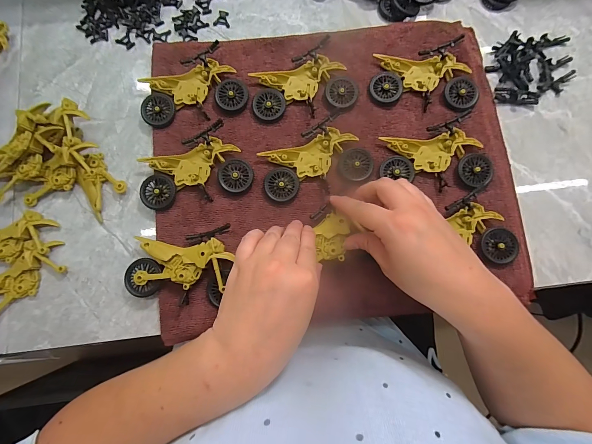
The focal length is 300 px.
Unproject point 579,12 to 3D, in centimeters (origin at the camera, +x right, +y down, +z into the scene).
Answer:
(35.7, -26.4, 38.2)

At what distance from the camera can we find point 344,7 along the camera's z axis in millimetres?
371

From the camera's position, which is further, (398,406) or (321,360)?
(321,360)

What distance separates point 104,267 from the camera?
0.307 meters

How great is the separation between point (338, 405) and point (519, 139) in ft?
1.140

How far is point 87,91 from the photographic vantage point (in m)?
0.339

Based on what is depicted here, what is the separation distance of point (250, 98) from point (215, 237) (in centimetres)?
16.2

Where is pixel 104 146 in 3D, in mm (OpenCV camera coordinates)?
(-218, -86, 327)

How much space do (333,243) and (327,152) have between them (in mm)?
102

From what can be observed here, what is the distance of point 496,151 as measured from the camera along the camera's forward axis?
34.0 centimetres

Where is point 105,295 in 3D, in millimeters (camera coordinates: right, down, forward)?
(-200, 76, 304)

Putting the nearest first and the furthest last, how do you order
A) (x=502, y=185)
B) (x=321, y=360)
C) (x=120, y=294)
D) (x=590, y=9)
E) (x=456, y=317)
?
(x=456, y=317) < (x=321, y=360) < (x=120, y=294) < (x=502, y=185) < (x=590, y=9)

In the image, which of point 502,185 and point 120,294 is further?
point 502,185

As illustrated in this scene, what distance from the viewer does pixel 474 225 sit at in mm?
318

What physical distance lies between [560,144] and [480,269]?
0.238 meters

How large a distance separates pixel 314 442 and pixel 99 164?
33.2cm

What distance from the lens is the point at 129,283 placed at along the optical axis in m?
0.293

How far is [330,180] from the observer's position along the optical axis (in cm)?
32.3

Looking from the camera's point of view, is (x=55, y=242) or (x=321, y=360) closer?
(x=321, y=360)

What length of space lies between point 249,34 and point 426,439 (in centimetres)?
43.1

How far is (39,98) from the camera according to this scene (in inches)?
13.03

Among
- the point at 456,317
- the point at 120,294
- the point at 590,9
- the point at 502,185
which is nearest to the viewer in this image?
the point at 456,317

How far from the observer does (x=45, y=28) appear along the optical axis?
351 mm
